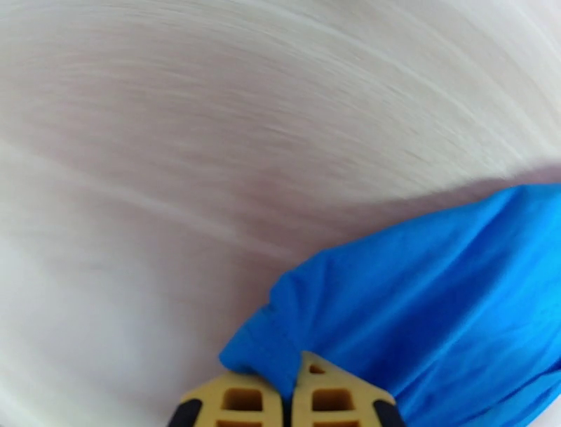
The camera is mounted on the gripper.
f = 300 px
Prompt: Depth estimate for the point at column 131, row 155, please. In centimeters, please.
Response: 9.6 cm.

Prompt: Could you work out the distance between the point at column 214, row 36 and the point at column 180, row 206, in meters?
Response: 0.067 m.

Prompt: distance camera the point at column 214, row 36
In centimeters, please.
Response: 9.5 cm.

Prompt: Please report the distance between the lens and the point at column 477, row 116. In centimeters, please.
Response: 11.1 cm.

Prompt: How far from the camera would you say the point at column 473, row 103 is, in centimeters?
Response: 11.0 cm.

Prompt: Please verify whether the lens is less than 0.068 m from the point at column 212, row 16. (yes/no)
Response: No.

